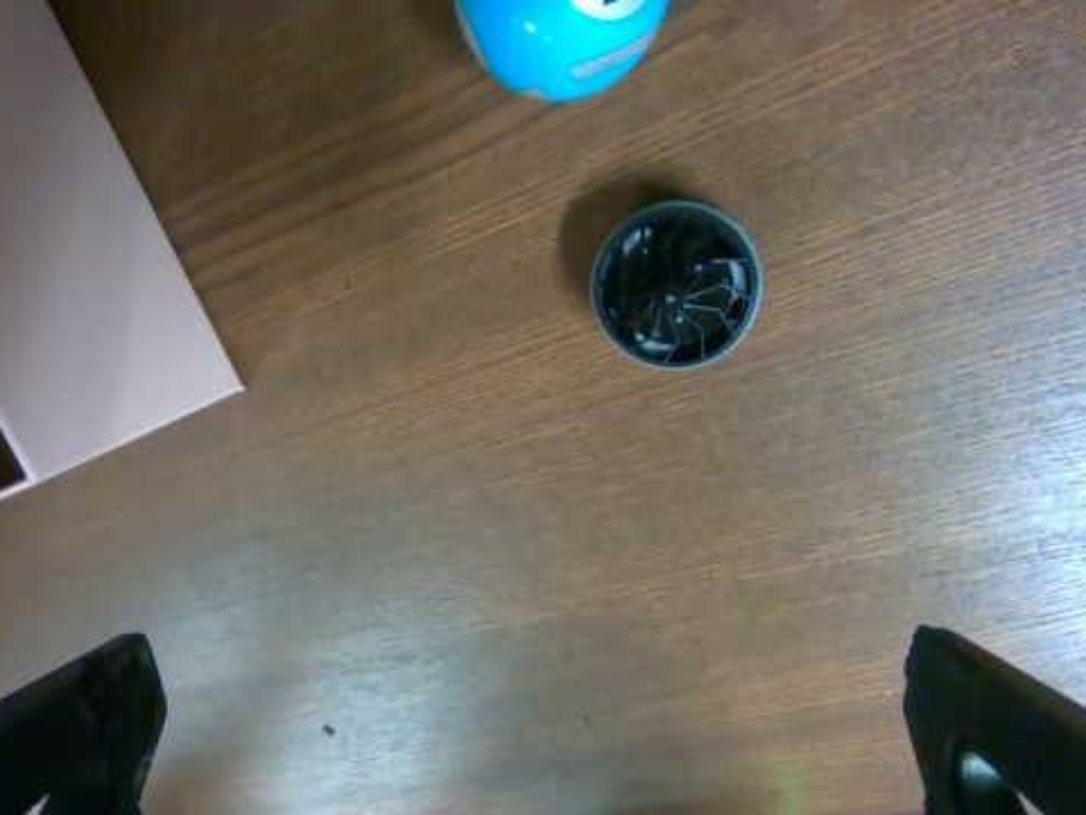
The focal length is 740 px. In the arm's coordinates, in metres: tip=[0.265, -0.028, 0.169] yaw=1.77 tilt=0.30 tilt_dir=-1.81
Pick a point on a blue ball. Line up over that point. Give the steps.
Blue ball: pixel (557, 46)
Going straight down, the gripper lands at: (648, 369)
Gap right in the picture ≈ -0.025 m
Gap up in the picture ≈ 0.094 m
Picture right, in the arm's axes = (cos(yaw), sin(yaw)) = (cos(1.77), sin(1.77)) = (-0.198, 0.980)
Picture up, in the arm's axes = (-sin(yaw), cos(yaw)) = (-0.980, -0.198)
Move = gap right × picture right + gap up × picture up = -0.025 × (-0.198, 0.980) + 0.094 × (-0.980, -0.198) = (-0.087, -0.043) m
Goal = tip + move = (0.265, -0.028) + (-0.087, -0.043) = (0.178, -0.071) m
Length of the move = √((-0.087)² + (-0.043)²) = 0.097 m
Lined up before moving (within 0.02 m)? 0.097 ≥ 0.02, so no
